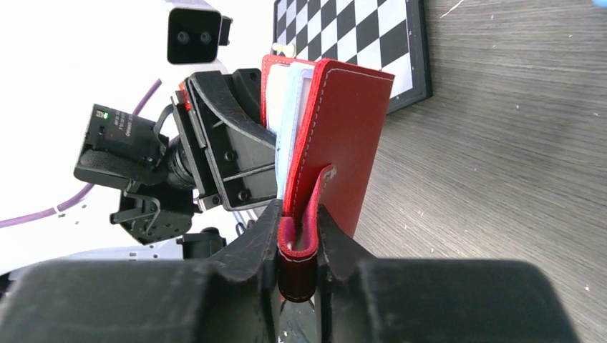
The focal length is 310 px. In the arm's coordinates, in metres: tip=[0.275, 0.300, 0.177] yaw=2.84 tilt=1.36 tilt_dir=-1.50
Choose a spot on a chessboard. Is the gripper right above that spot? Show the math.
Chessboard: at (363, 32)
Where the gripper would land: (352, 212)
Error right in the picture ~ -0.089 m (measured parallel to the ground, though from here the point appears right of the landing spot)
Error up in the picture ~ 0.219 m
Picture right, in the arm's axes = (cos(yaw), sin(yaw)) = (cos(2.84), sin(2.84)) = (-0.955, 0.297)
Picture up, in the arm's axes = (-sin(yaw), cos(yaw)) = (-0.297, -0.955)
Move = error right * picture right + error up * picture up = -0.089 * (-0.955, 0.297) + 0.219 * (-0.297, -0.955) = (0.020, -0.236) m
Target = tip + move = (0.275, 0.300) + (0.020, -0.236) = (0.295, 0.064) m
Length of the move = sqrt(0.020**2 + (-0.236)**2) = 0.237 m
Lined up (within 0.02 m)? 0.237 >= 0.02, so no
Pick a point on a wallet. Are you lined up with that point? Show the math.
Wallet: at (333, 137)
Where the gripper would land: (352, 212)
Error right in the picture ~ 0.030 m (measured parallel to the ground, though from here the point appears left of the landing spot)
Error up in the picture ~ 0.026 m
Picture right, in the arm's axes = (cos(yaw), sin(yaw)) = (cos(2.84), sin(2.84)) = (-0.955, 0.297)
Picture up, in the arm's axes = (-sin(yaw), cos(yaw)) = (-0.297, -0.955)
Move = error right * picture right + error up * picture up = 0.030 * (-0.955, 0.297) + 0.026 * (-0.297, -0.955) = (-0.036, -0.016) m
Target = tip + move = (0.275, 0.300) + (-0.036, -0.016) = (0.239, 0.284) m
Length of the move = sqrt((-0.036)**2 + (-0.016)**2) = 0.039 m
Lined up (within 0.02 m)? 0.039 >= 0.02, so no
